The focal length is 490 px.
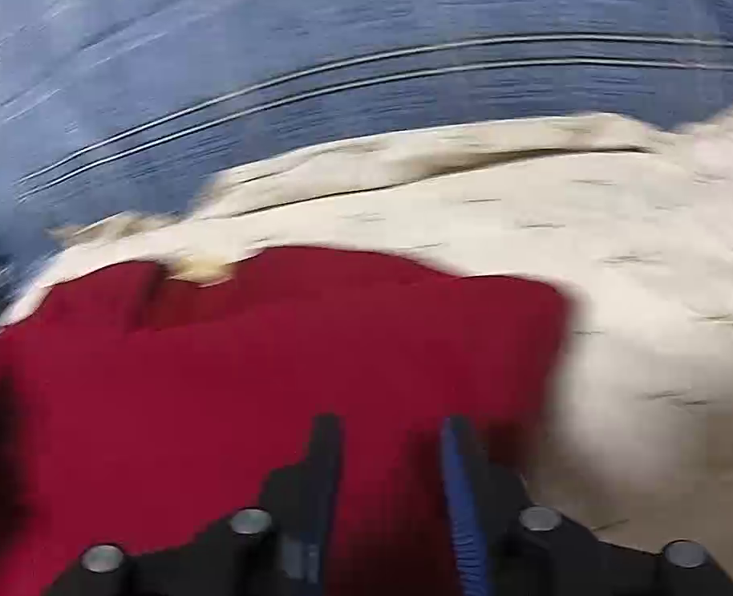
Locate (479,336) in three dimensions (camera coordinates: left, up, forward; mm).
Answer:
(-42, -14, 181)

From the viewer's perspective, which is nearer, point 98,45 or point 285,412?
point 285,412

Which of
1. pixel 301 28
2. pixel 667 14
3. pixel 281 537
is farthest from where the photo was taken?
pixel 301 28

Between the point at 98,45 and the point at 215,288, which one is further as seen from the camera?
the point at 98,45

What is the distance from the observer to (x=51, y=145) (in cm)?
39.6

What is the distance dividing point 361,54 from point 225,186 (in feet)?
0.470

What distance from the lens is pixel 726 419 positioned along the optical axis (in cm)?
14.0

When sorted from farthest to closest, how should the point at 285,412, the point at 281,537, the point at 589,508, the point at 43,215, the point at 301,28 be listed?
the point at 43,215 > the point at 301,28 > the point at 285,412 > the point at 589,508 > the point at 281,537

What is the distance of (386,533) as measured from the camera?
137 millimetres

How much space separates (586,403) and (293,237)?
0.216 m

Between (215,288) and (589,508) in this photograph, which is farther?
(215,288)

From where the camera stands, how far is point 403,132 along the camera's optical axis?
30.9 centimetres

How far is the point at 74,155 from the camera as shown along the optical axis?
0.392m

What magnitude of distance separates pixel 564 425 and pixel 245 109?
29.6cm

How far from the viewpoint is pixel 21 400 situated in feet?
0.820

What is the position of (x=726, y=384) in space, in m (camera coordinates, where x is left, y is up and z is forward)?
(-0.134, -0.032, 0.149)

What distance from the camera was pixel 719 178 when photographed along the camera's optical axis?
22.2cm

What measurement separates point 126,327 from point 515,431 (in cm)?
25.3

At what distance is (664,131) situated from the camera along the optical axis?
10.36 inches

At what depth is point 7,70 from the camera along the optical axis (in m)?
0.374

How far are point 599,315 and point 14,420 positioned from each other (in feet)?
1.057

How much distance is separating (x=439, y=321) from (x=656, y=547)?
0.378ft

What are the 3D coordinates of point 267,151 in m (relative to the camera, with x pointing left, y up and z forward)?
(0.073, 0.107, 0.349)
